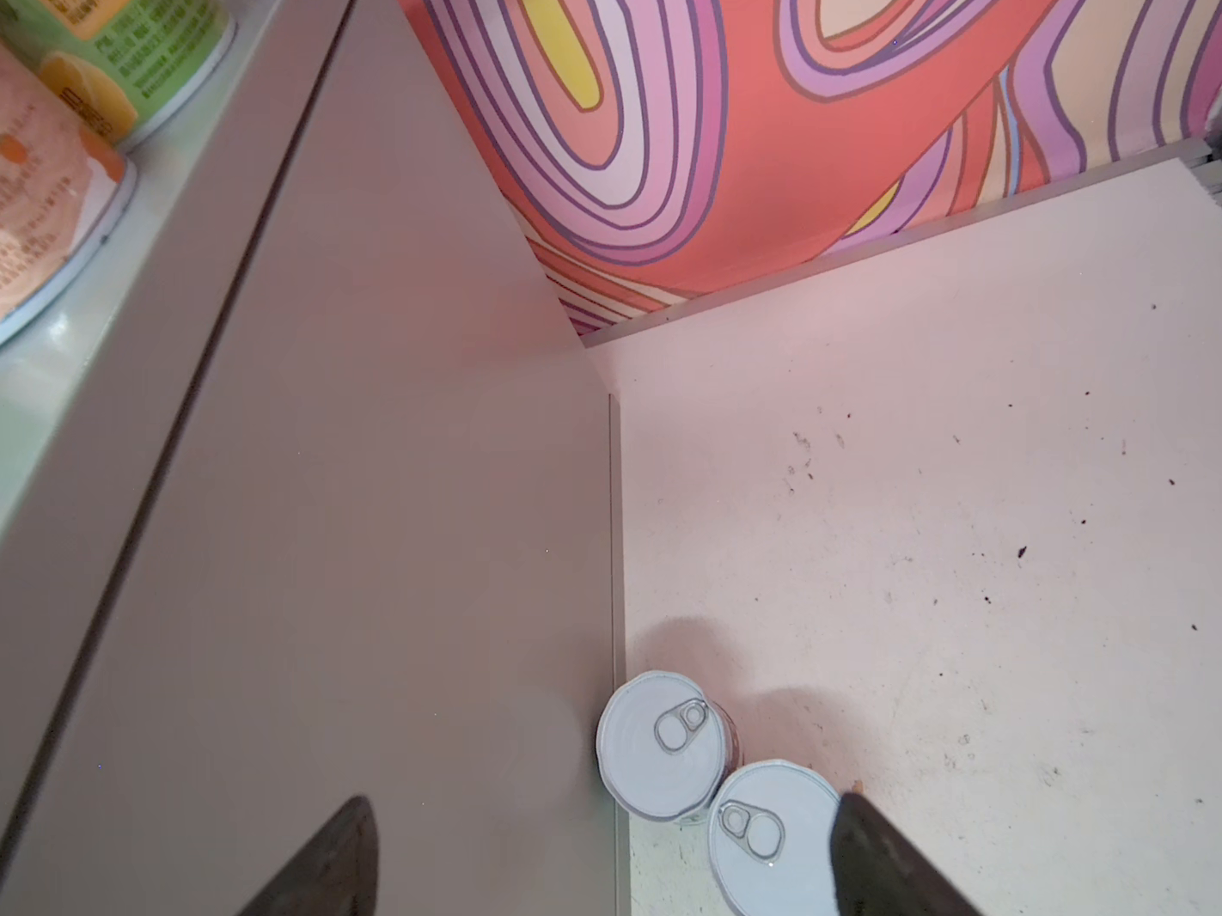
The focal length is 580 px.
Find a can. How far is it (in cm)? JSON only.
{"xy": [669, 748], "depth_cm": 32.3}
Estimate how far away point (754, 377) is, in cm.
48.6
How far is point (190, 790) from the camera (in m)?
0.125
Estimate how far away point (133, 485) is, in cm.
12.6
